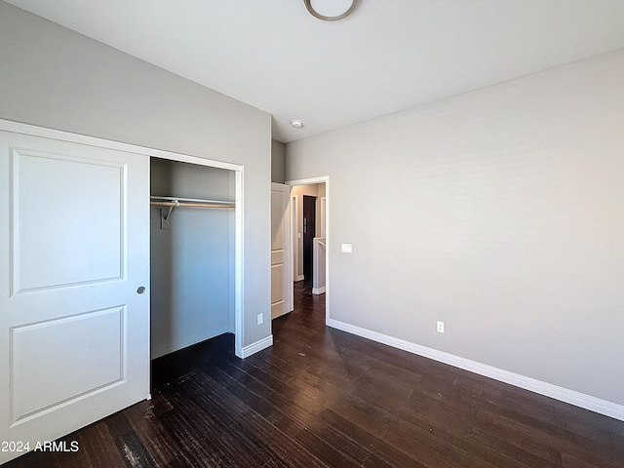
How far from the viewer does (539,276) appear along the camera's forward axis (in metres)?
2.28

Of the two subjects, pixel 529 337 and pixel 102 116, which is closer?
pixel 102 116

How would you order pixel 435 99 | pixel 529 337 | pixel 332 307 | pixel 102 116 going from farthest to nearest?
pixel 332 307, pixel 435 99, pixel 529 337, pixel 102 116

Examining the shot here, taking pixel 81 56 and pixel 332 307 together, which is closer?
pixel 81 56

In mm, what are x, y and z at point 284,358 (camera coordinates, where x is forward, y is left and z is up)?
(2842, 310, -1388)

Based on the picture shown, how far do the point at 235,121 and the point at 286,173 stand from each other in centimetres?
158

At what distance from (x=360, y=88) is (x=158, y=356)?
3.60 meters

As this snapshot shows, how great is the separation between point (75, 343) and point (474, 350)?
349 cm

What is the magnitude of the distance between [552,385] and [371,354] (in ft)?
5.23

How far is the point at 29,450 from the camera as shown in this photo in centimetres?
164

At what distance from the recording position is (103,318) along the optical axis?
1.95 m

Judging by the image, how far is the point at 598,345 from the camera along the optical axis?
2.06 metres

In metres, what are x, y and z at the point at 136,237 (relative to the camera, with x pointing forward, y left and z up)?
(2.09, 1.44, -0.03)

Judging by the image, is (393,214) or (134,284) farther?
(393,214)

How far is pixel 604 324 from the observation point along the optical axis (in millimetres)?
2033

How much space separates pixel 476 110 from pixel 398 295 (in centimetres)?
216

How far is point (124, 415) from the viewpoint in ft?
6.49

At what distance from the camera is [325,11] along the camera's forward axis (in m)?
1.58

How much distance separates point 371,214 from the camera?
333 cm

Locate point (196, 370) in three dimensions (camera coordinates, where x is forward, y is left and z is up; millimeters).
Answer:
(2621, 1190, -1401)

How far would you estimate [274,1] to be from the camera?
1.53 meters

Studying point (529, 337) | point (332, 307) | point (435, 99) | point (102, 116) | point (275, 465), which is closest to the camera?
point (275, 465)

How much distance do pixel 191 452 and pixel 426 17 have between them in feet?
10.5
